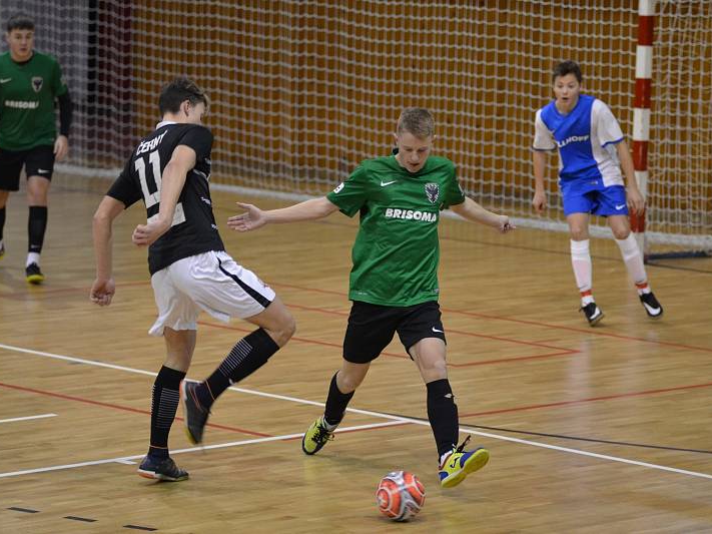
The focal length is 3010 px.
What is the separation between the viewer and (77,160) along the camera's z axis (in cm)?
3761

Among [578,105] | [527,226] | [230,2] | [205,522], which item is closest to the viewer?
[205,522]

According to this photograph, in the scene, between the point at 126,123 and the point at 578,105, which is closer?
the point at 578,105

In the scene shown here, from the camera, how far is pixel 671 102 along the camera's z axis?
29.3 m

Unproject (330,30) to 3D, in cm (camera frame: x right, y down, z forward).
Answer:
(-29, -278, 3543)

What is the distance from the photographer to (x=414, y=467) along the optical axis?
1262cm

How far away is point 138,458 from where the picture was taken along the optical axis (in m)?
12.8

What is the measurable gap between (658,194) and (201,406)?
54.4 feet

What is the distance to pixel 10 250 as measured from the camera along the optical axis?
977 inches

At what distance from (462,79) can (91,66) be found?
7441mm

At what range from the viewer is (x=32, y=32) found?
22.4 metres

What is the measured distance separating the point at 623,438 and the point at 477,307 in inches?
270

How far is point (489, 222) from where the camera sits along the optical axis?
41.7 feet

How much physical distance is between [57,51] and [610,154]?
19.5m

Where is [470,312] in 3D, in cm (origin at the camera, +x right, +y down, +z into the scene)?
(76, 30, 2016)

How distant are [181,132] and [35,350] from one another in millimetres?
5654

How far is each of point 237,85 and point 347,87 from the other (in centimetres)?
481

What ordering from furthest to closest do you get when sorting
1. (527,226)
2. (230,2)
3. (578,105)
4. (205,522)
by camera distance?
(230,2) > (527,226) > (578,105) > (205,522)

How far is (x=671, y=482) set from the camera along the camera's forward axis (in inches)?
481

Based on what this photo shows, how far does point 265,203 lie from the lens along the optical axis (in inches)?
1222

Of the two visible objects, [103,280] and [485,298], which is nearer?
[103,280]

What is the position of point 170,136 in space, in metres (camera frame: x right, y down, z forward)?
(-0.73, -0.51, 11.88)
